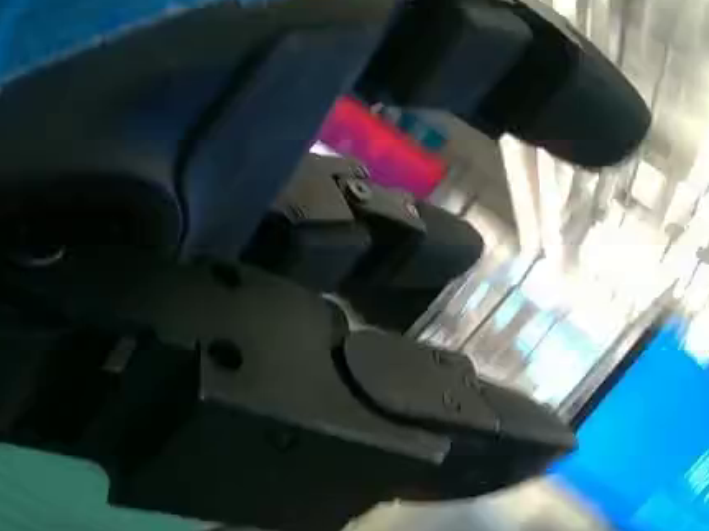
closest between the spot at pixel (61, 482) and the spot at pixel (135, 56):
the spot at pixel (135, 56)
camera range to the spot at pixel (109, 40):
5.3 cm
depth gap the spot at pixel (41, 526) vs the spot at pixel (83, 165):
30.4 cm
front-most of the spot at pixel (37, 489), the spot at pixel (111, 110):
the spot at pixel (111, 110)
